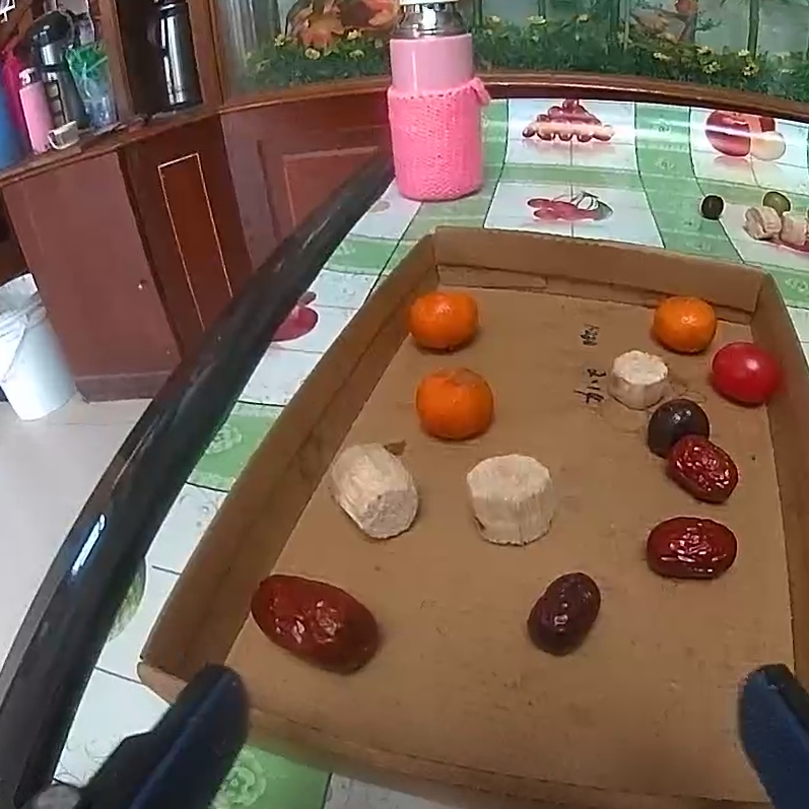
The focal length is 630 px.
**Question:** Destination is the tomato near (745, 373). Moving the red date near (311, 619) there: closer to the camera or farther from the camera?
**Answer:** farther

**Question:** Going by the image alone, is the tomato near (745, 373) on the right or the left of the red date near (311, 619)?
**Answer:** right

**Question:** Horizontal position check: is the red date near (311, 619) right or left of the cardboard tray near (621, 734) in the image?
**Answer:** left

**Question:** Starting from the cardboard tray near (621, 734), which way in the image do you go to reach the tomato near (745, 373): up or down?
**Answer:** up

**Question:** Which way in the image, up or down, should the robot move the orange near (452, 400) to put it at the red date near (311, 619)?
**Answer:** down

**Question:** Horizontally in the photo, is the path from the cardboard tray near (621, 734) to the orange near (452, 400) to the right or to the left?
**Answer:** left

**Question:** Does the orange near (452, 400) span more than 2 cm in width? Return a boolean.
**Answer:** True

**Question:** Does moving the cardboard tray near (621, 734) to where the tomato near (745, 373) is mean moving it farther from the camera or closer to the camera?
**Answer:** farther

